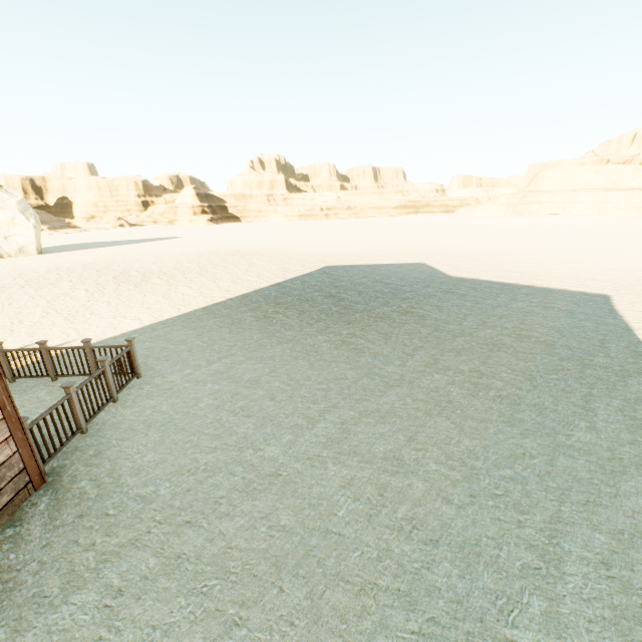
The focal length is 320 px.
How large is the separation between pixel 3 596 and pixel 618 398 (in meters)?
9.85

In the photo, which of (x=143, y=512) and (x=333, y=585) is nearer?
(x=333, y=585)

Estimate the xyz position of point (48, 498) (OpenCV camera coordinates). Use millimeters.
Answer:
(-3841, 2497, 4527)

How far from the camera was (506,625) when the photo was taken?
303cm

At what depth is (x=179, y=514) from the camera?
4.23 meters

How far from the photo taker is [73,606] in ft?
10.7

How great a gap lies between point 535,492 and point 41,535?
6451mm

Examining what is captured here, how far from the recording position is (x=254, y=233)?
51.9 metres

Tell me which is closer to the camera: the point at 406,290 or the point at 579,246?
the point at 406,290

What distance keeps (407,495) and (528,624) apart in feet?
5.41

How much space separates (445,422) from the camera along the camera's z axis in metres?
5.85

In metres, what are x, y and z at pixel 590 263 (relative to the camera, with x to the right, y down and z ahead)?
(16.77, -3.59, 19.98)

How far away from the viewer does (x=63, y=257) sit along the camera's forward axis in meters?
29.6

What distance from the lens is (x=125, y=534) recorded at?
399 centimetres

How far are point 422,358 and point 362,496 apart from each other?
4.62m

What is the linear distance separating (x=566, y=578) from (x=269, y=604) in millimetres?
3123

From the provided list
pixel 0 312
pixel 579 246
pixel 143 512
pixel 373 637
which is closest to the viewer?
pixel 373 637

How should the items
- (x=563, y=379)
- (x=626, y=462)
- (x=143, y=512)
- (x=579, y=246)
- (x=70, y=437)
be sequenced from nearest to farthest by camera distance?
(x=143, y=512) → (x=626, y=462) → (x=70, y=437) → (x=563, y=379) → (x=579, y=246)

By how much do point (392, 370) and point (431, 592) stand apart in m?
4.75

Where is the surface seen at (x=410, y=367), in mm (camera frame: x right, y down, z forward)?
(2198, 1142, 7859)

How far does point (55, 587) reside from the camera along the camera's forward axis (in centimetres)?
344

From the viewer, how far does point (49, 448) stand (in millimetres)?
5059
